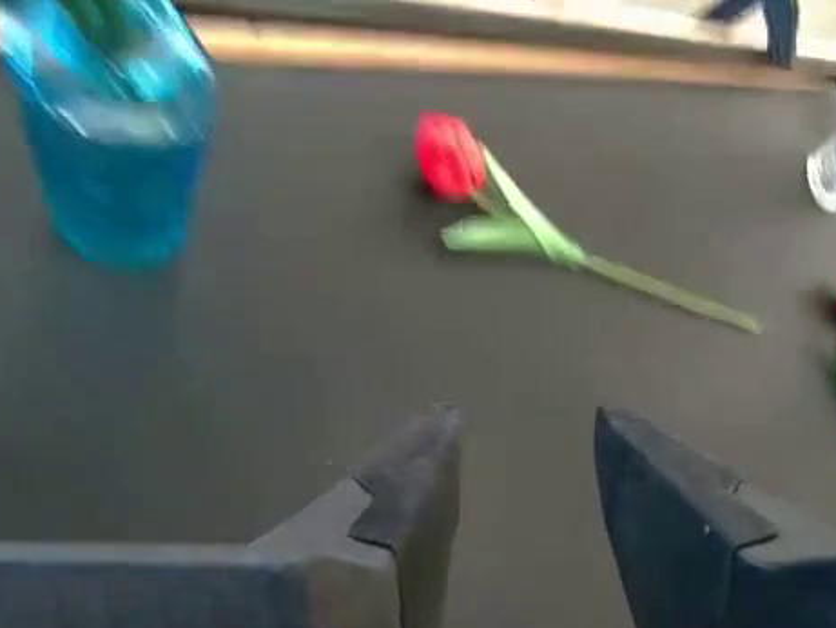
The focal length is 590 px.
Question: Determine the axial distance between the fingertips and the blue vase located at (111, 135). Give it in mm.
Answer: 87

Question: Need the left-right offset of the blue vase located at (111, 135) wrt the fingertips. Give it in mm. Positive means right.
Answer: -121

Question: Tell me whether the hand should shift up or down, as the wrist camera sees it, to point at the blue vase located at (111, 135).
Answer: up

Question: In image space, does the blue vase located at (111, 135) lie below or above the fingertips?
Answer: above

